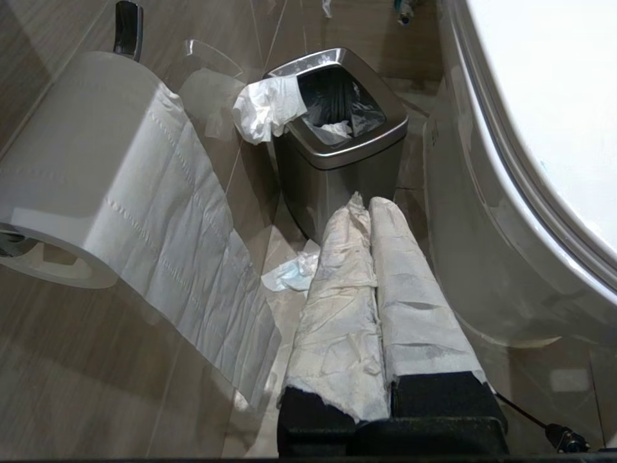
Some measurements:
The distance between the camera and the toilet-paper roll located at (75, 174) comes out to 0.180 m.
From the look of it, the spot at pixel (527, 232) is 0.384 m from the camera.
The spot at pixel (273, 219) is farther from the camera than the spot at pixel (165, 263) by 0.674 m.
